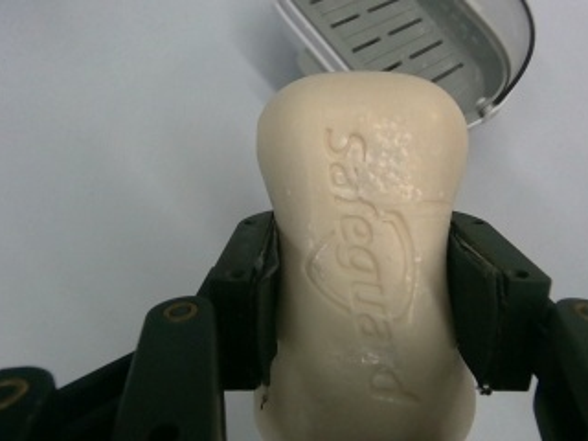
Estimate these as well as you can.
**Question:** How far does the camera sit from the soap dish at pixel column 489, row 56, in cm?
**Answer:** 19.5

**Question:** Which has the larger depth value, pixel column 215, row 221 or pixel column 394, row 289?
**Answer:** pixel column 215, row 221

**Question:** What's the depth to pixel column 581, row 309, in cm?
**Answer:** 6.2

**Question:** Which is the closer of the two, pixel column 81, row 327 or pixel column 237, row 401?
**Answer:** pixel column 237, row 401

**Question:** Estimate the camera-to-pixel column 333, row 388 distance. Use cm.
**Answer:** 7.5

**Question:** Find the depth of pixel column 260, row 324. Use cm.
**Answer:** 7.2

